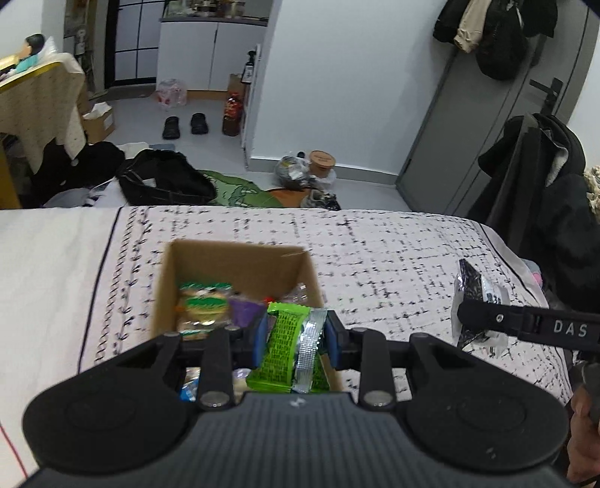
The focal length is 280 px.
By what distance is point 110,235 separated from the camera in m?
0.37

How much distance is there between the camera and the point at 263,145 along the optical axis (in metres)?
1.36

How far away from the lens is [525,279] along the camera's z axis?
1.556 ft

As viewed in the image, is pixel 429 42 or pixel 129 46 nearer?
pixel 429 42

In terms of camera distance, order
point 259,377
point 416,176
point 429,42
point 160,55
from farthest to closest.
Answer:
1. point 160,55
2. point 416,176
3. point 429,42
4. point 259,377

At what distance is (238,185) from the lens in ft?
4.28

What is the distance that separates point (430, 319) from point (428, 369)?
1.220 feet

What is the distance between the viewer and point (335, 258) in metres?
0.45

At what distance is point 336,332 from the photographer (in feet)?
0.38

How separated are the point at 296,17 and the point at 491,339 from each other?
1294 millimetres

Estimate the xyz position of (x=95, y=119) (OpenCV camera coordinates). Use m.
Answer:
(-1.218, -0.792, 1.215)

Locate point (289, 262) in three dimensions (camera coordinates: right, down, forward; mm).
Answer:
(-9, 13, 318)

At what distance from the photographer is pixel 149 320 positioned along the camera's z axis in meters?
0.30

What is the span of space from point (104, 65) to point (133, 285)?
302.7cm

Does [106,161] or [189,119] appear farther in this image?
[189,119]

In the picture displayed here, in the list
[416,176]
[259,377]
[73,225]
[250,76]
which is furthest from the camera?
[416,176]

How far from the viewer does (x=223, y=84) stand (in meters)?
2.06

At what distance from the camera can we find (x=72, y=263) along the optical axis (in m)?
0.32

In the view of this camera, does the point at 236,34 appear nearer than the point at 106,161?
No

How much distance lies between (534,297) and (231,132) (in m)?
1.73

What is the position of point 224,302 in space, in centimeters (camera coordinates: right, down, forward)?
(-8.0, 5.7, 29.5)

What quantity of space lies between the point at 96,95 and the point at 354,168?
2594 mm

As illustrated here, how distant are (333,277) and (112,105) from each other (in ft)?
8.33
